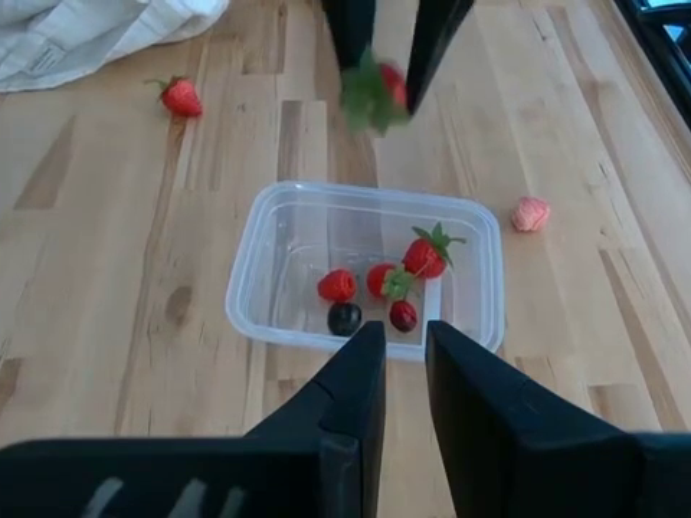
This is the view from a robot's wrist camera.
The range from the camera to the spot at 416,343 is 328mm.
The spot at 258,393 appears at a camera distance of 309mm.
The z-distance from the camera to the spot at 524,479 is 54mm.
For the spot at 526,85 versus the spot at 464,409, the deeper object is the spot at 526,85.
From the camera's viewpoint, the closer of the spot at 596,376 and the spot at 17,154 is the spot at 596,376.
